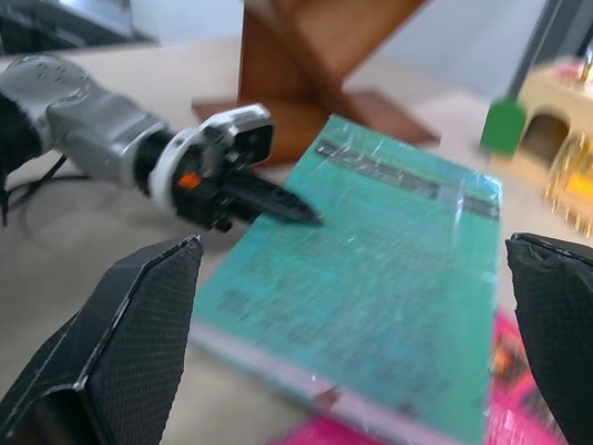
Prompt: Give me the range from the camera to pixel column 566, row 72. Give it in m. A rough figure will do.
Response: The depth is 0.48 m.

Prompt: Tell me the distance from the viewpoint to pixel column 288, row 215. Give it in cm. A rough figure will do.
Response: Estimated at 29 cm.

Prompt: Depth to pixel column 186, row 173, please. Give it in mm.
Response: Around 305 mm.

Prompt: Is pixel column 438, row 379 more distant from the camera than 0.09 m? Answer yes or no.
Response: yes

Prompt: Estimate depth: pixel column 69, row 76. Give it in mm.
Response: Around 315 mm.

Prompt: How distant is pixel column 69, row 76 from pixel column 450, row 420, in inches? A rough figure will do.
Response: roughly 13 in

